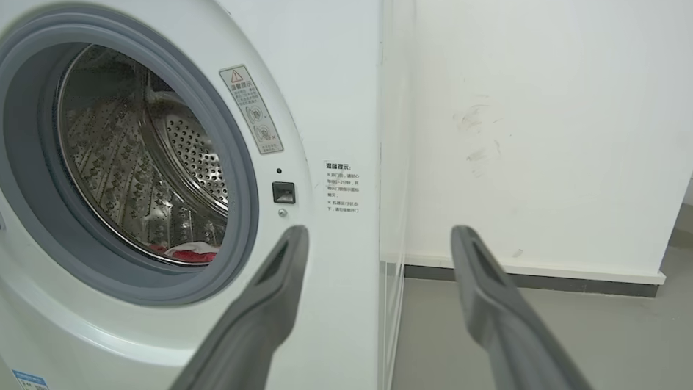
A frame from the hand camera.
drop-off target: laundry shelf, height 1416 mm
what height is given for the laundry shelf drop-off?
1416 mm
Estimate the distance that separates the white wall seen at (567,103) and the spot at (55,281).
Around 101.0 centimeters
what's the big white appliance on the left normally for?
washing clothes
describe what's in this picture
A white front-loading washer with its drum exposed and some red and white cloth inside, next to a scuffed white wall and grey floor, with two grey gripper fingers in the foreground.
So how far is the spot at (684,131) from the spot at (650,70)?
Around 16.9 centimeters
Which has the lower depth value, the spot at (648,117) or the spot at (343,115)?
The spot at (343,115)
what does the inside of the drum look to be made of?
It looks like shiny perforated metal.
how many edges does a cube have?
12 edges
